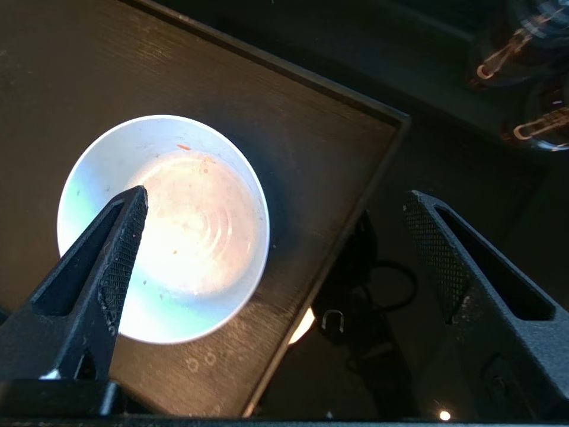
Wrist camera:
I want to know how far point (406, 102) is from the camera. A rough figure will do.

It's roughly 24 centimeters from the lens.

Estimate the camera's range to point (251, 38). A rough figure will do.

Its depth is about 25 centimeters.

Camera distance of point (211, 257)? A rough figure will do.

Close to 24 centimeters.

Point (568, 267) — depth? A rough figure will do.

Its depth is about 23 centimeters.

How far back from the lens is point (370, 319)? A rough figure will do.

Looks like 24 centimeters.

